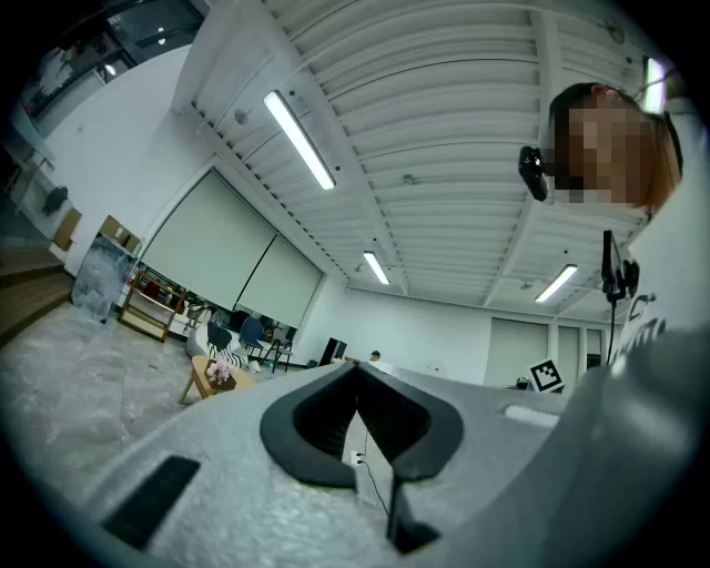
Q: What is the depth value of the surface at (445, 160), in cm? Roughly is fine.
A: It's 141 cm away.
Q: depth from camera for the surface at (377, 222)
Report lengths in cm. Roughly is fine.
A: Around 240 cm.
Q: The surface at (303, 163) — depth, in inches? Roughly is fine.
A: Around 80 in.
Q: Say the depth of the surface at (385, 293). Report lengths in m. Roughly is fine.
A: The depth is 4.74 m.
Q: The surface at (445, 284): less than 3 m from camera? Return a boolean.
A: False
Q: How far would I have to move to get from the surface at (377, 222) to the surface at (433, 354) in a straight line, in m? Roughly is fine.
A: Somewhere around 3.21 m.
